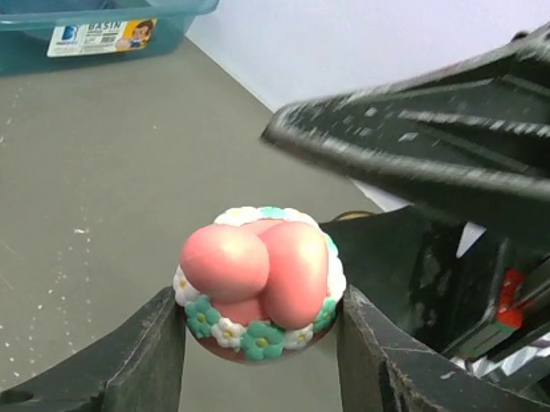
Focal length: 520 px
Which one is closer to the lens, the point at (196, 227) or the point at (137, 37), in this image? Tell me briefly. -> It's the point at (196, 227).
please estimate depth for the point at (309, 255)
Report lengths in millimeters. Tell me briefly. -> Somewhere near 116 millimeters.
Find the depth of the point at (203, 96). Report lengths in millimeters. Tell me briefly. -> That's 644 millimeters.
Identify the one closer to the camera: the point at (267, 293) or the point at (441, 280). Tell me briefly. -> Should be the point at (267, 293).
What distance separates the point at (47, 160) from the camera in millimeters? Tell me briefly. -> 478 millimeters or so.
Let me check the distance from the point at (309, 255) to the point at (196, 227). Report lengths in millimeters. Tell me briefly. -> Roughly 396 millimeters in a straight line.
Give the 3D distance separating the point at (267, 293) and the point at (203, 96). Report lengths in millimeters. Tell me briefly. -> That's roughly 558 millimeters.
